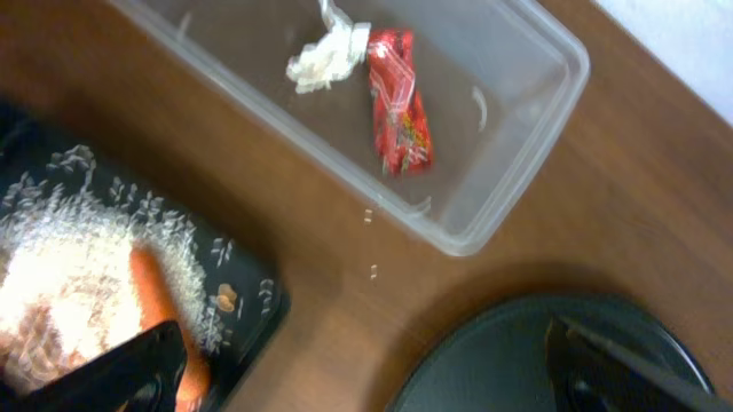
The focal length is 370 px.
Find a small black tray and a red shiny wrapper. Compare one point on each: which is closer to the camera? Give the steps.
Small black tray: at (31, 141), depth ≈ 29.0 cm
Red shiny wrapper: at (403, 141), depth ≈ 34.1 cm
Compare the depths: 29.0 < 34.1
Closer to the camera: small black tray
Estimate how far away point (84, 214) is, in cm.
29.1
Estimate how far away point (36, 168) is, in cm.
28.9
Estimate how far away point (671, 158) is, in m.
0.40
